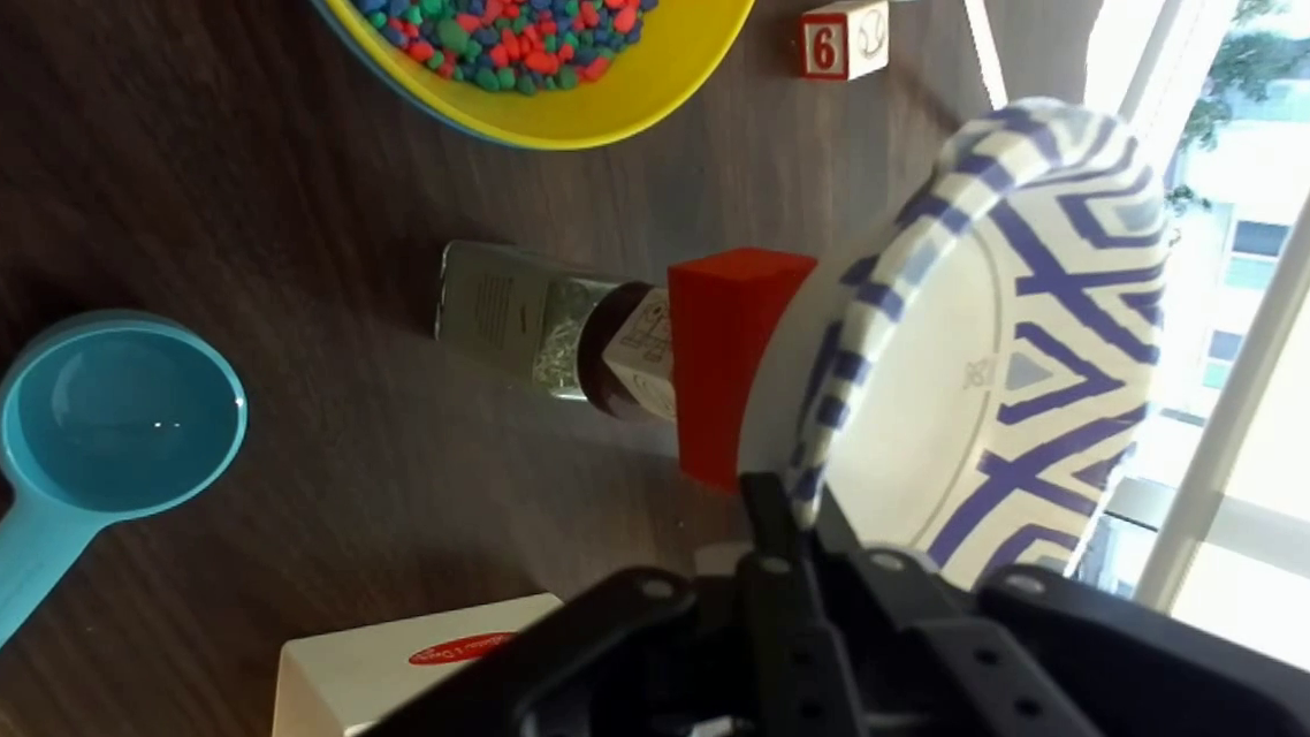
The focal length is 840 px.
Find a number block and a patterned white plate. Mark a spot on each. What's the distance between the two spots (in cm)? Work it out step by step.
Number block: pixel (842, 50), depth ~ 37.6 cm
Patterned white plate: pixel (949, 399), depth ~ 22.2 cm
Difference in the image plane ~ 16.0 cm
Depth difference = 37.6 - 22.2 = 15.4 cm
Distance = sqrt(difference in the image plane**2 + depth difference**2) = sqrt(16.0**2 + 15.4**2) = 22.2 cm
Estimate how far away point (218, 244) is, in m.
0.269
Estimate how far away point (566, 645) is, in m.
0.105
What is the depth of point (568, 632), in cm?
10.8
